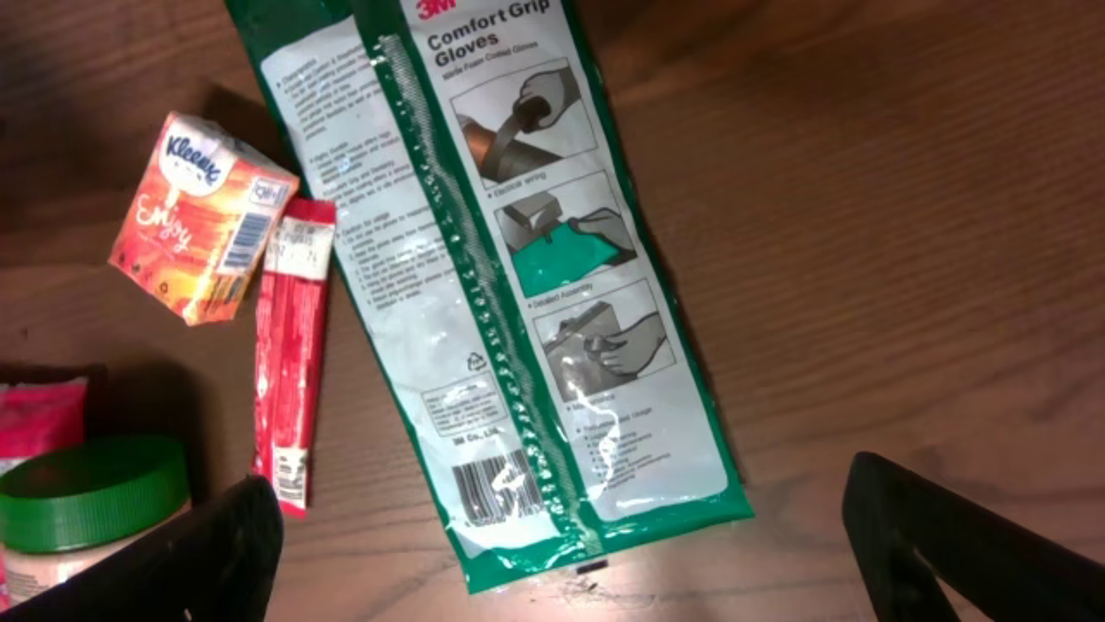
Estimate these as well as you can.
### Is the barcode at (x=496, y=484) narrow enough to fit between the fingers when they open to 1 cm? True or false?
False

### From the camera's view, does the red snack bag at (x=297, y=258) sit to the right or to the left of the pale green packet at (x=515, y=303)?
Left

### If the robot picked up the red snack bag at (x=297, y=258), which horizontal direction would it need to carry it to reach the green lid at (x=90, y=493)?
Left

### When the red snack bag at (x=297, y=258) is moved to the green lid at (x=90, y=493), is the motion up or down in the image?
Down

### In camera terms, the target is the barcode at (x=496, y=484): what left/right, up/down and forward/back move should the pale green packet at (x=515, y=303) make to get there?
1.0 cm to the left, 8.2 cm down, 1.7 cm forward

